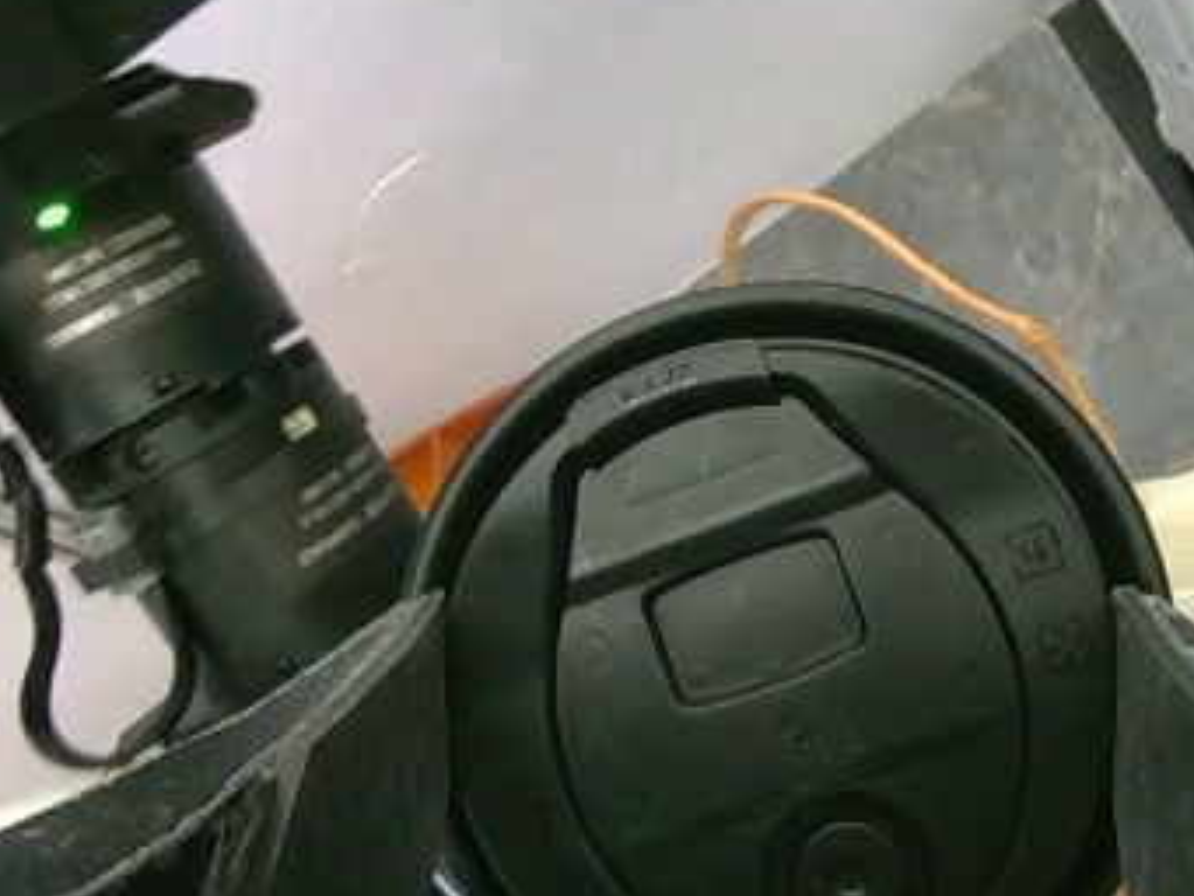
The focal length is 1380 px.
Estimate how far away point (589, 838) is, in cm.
13.9
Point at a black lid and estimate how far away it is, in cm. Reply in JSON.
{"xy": [775, 561], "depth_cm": 14.1}
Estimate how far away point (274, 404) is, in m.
0.263
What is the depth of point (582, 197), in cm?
82.6
